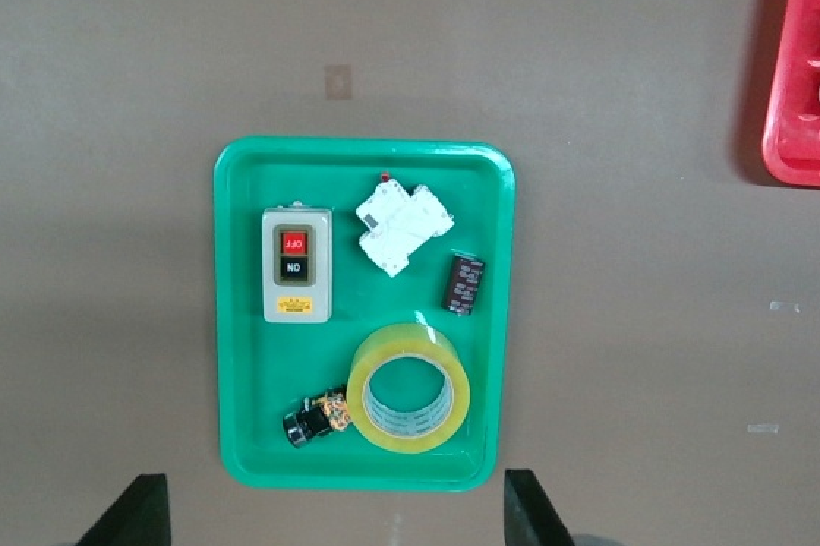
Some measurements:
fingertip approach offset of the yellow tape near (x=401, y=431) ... 35 cm
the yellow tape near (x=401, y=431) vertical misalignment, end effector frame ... down by 12 cm
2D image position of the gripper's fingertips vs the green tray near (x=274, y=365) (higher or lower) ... lower
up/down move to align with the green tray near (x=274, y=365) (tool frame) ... down by 7 cm
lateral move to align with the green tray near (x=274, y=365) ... left by 9 cm
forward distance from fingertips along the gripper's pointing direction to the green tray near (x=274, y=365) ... 38 cm
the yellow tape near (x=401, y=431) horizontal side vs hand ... right
